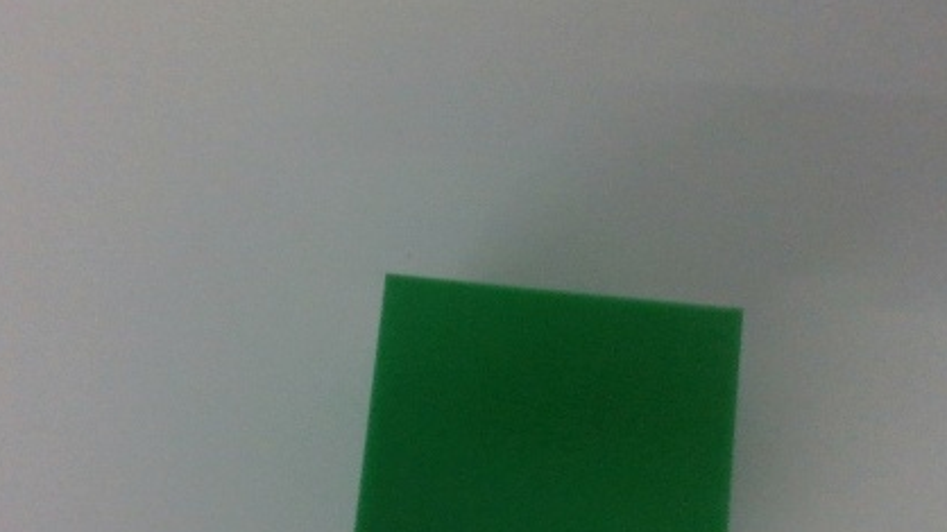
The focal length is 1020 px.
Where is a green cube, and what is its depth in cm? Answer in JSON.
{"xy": [544, 501], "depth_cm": 13.5}
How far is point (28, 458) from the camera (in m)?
0.187
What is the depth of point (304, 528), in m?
0.184
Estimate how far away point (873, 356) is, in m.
0.184
